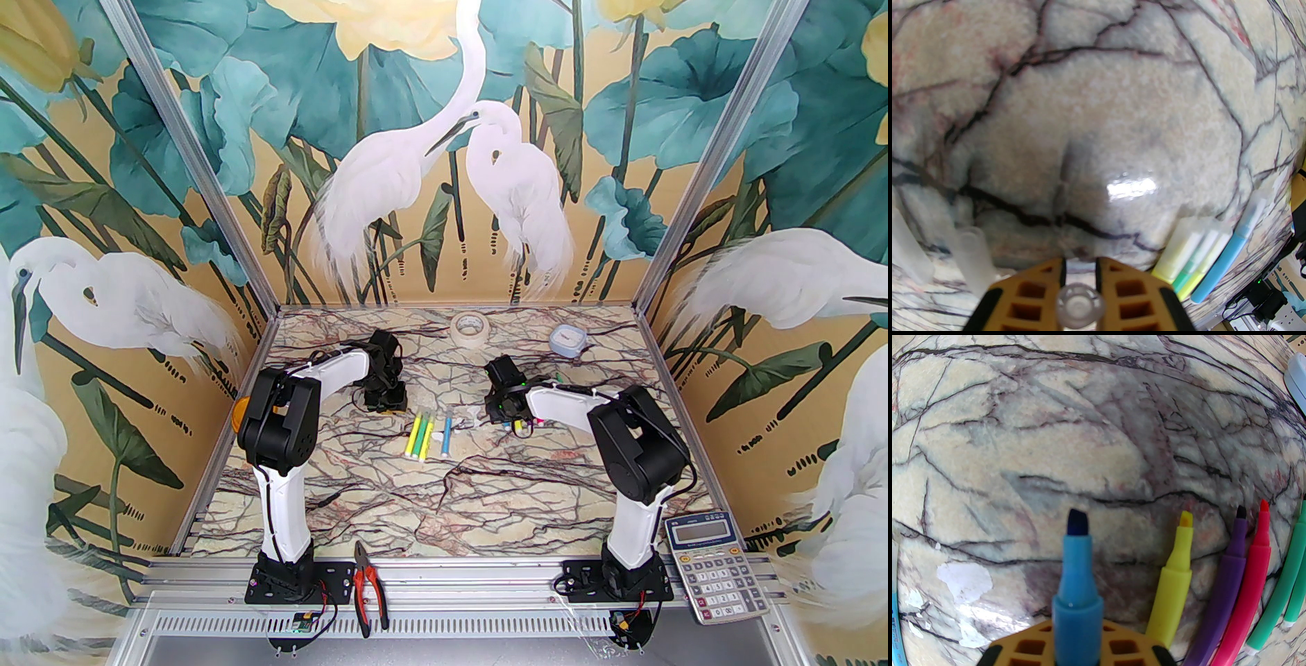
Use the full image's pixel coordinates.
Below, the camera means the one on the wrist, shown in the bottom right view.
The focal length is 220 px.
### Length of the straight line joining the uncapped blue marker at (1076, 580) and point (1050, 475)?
5.7 cm

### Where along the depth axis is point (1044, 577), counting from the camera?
9.6 cm

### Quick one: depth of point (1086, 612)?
5.2 cm

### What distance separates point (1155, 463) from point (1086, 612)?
7.4 cm

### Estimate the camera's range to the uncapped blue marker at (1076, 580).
5.5 cm

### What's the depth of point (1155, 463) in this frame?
9.8 cm

